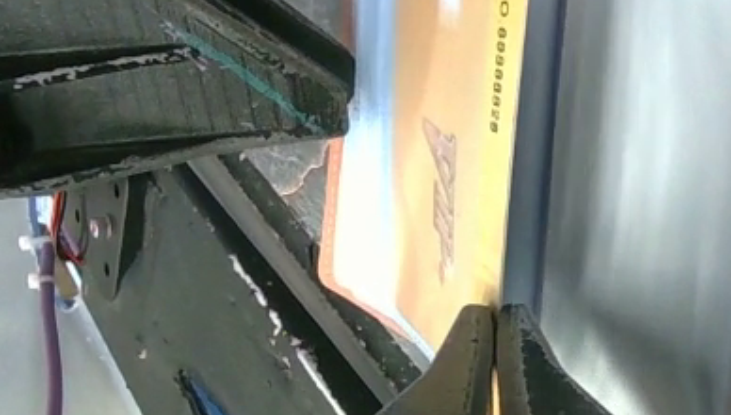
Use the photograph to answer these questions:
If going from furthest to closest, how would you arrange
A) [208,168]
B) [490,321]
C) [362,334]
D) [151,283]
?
1. [151,283]
2. [208,168]
3. [362,334]
4. [490,321]

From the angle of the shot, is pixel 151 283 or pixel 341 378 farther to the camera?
pixel 151 283

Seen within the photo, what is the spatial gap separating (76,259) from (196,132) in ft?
0.805

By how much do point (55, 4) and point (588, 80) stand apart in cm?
10.7

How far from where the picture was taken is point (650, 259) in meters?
0.124

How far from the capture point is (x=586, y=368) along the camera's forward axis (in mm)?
140

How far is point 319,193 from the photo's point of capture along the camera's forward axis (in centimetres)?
23.7

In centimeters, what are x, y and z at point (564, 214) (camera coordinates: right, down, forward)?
(3.6, 0.1, 14.4)

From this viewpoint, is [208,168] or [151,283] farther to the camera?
[151,283]

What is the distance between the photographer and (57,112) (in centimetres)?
18.8

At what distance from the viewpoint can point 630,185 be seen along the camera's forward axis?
128 mm

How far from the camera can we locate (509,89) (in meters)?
0.137

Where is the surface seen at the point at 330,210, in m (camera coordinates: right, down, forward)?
(-0.008, 0.001, 0.222)

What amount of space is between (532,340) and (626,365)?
2.3 centimetres

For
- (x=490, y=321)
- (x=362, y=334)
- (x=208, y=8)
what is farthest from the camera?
(x=362, y=334)

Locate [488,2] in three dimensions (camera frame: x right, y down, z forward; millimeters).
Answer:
(22, -35, 140)

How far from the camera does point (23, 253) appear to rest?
0.513 metres

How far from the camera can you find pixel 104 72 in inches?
7.06

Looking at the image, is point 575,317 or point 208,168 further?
point 208,168

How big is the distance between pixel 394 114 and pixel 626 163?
0.064m

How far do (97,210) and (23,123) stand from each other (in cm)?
18.4

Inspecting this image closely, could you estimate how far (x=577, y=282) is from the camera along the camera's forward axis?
0.141m
